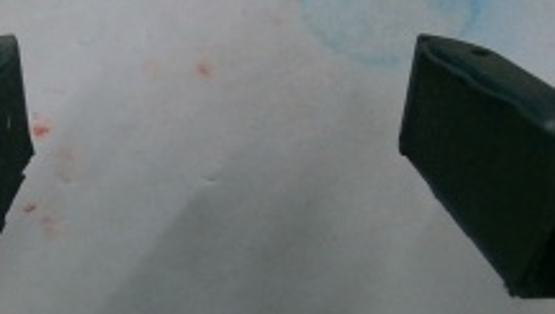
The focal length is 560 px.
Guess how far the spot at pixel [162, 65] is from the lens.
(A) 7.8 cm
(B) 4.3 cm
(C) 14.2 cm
(C) 14.2 cm

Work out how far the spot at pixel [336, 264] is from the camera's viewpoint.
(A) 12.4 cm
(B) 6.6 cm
(A) 12.4 cm

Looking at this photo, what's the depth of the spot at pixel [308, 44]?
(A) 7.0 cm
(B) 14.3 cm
(B) 14.3 cm

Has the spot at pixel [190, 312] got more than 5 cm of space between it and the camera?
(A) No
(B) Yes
(B) Yes

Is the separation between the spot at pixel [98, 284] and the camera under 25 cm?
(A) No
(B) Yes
(B) Yes

